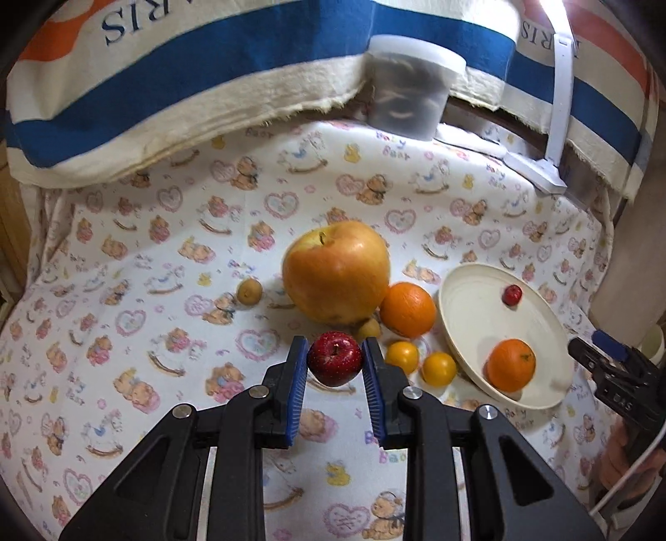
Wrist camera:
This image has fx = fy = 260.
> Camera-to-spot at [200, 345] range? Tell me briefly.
Roughly 18.6 centimeters from the viewpoint.
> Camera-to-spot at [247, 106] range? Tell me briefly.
Roughly 16.2 centimeters from the viewpoint.
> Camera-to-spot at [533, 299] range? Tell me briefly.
Roughly 26.4 centimeters from the viewpoint.
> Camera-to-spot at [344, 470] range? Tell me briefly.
Roughly 13.2 centimeters from the viewpoint.
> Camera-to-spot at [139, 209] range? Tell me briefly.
Roughly 23.7 centimeters from the viewpoint.
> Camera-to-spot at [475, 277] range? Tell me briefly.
Roughly 28.4 centimeters from the viewpoint.
